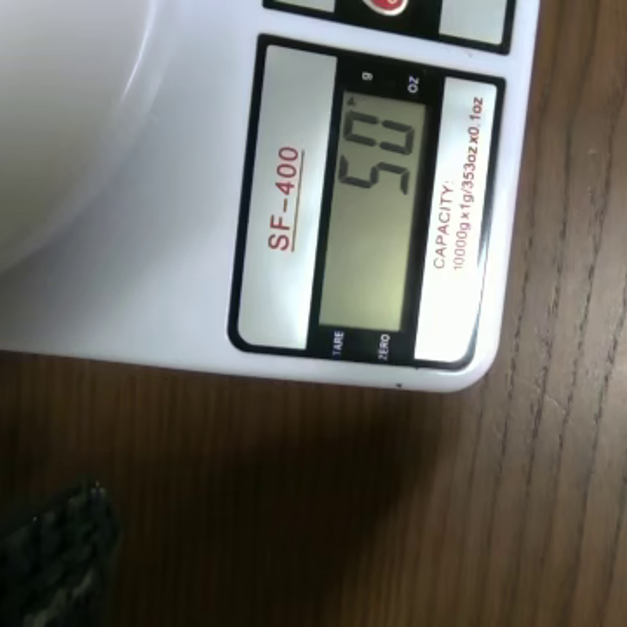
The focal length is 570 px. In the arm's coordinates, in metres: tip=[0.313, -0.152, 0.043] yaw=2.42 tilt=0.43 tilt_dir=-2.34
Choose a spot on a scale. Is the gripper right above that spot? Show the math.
Scale: at (175, 183)
Spot straight below the gripper: (376, 438)
Gap right in the picture: about -0.043 m
Gap up in the picture: about 0.061 m
Picture right, in the arm's axes = (cos(yaw), sin(yaw)) = (cos(2.42), sin(2.42)) = (-0.751, 0.661)
Picture up, in the arm's axes = (-sin(yaw), cos(yaw)) = (-0.661, -0.751)
Move = gap right * picture right + gap up * picture up = -0.043 * (-0.751, 0.661) + 0.061 * (-0.661, -0.751) = (-0.008, -0.074) m
New position = tip + move = (0.313, -0.152) + (-0.008, -0.074) = (0.305, -0.226) m
Distance to move = sqrt((-0.008)^2 + (-0.074)^2) = 0.074 m
Lined up (within 0.02 m)? 0.074 >= 0.02, so no
